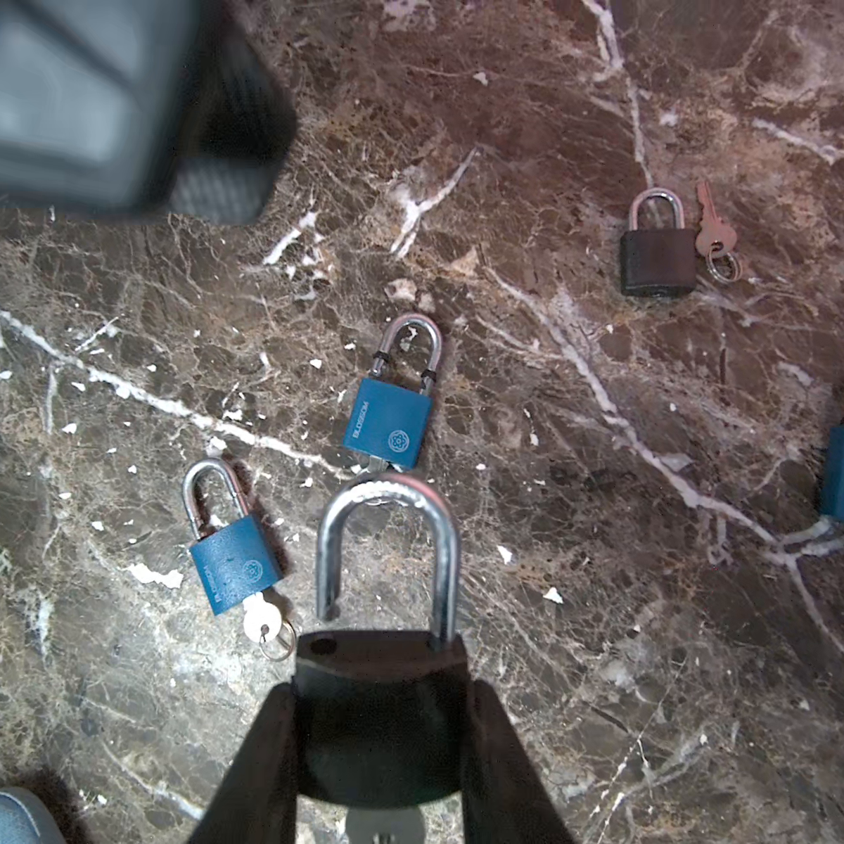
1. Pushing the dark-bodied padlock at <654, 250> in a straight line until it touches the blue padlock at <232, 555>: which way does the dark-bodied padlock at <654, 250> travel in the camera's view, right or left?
left
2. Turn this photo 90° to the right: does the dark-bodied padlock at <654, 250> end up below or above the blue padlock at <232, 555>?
below
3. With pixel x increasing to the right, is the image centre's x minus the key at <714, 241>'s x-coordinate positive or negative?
negative
